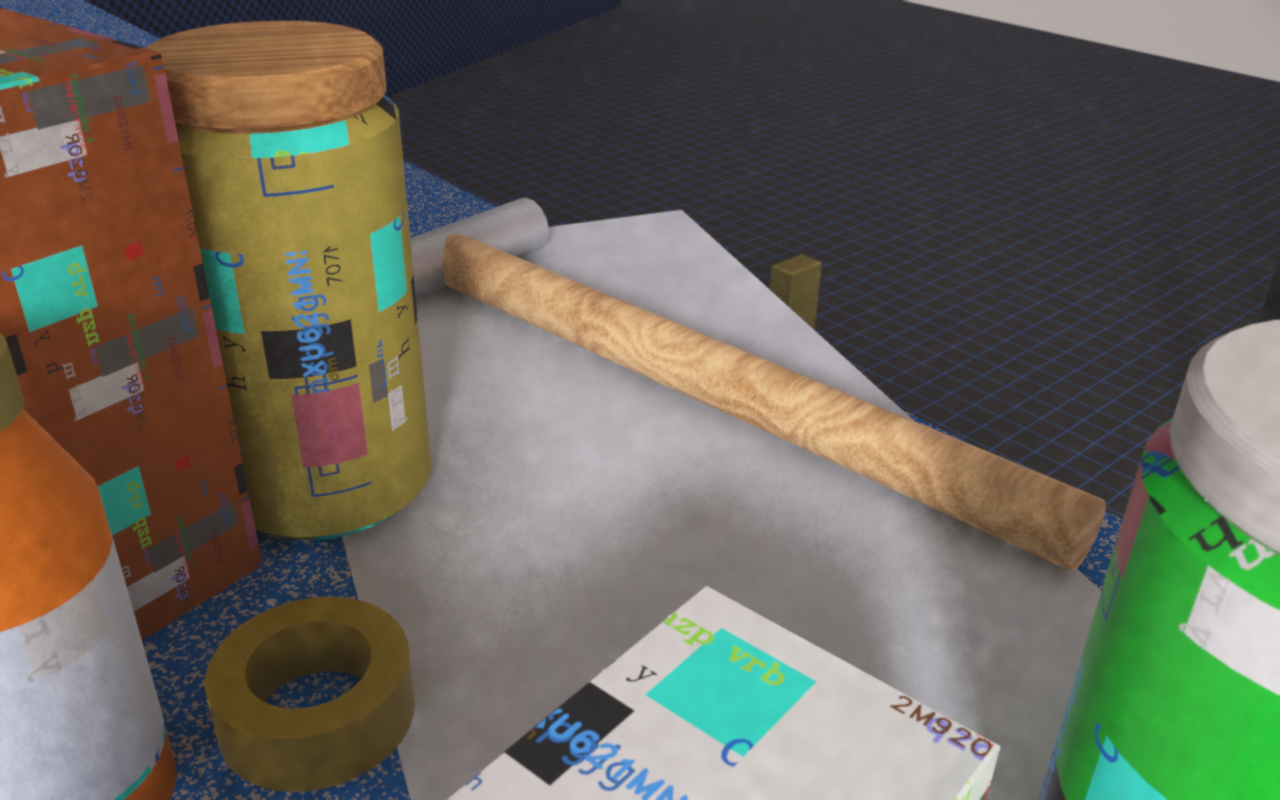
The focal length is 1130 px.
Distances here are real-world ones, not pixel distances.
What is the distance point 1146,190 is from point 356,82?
11.016 feet

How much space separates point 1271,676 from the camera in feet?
0.56

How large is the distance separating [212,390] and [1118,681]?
0.24m

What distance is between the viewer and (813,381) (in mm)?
414

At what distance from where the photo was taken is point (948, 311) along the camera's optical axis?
255.3cm

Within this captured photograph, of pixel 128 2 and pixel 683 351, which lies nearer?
pixel 683 351

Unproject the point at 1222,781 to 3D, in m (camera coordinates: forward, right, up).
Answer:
(0.183, 0.094, -0.062)

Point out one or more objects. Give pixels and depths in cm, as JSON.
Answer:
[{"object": "jar", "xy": [306, 266], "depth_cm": 31.5}]

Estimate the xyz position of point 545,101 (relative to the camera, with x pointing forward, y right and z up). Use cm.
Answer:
(387.8, -32.5, 102.7)

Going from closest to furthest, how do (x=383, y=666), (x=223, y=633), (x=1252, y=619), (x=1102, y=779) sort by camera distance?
1. (x=1252, y=619)
2. (x=1102, y=779)
3. (x=383, y=666)
4. (x=223, y=633)

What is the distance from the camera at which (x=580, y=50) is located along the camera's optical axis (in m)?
4.48

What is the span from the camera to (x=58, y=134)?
0.26 m

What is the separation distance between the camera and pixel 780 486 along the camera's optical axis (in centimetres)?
40.0

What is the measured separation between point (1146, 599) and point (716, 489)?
0.22m

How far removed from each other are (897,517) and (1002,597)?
0.05m

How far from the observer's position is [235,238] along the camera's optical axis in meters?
0.31

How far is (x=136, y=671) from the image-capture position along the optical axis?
26.0 cm

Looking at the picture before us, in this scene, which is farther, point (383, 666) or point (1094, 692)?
point (383, 666)
